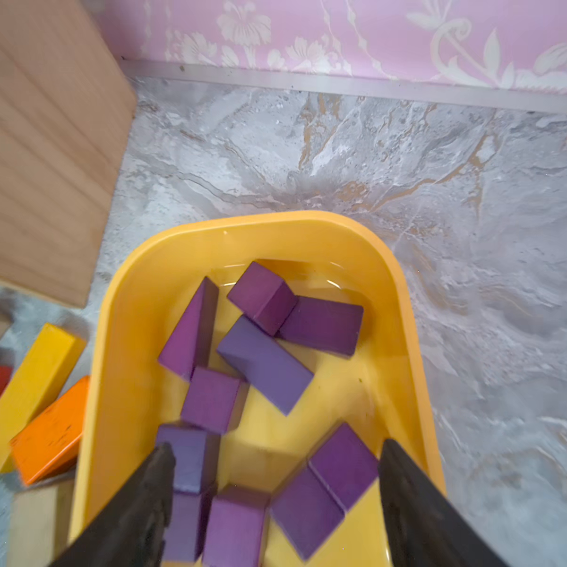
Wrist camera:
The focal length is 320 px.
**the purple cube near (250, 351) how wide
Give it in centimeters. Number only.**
2.9

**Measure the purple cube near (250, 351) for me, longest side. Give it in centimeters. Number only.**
5.9

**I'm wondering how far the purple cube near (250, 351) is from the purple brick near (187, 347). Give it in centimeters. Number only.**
4.0

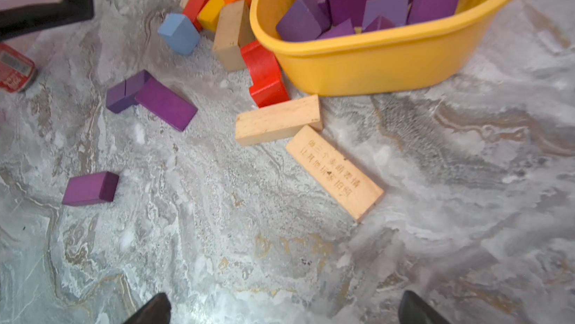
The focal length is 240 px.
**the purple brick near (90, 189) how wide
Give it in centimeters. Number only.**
3.3

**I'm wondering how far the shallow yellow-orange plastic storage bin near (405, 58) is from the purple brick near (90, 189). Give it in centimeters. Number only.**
30.4

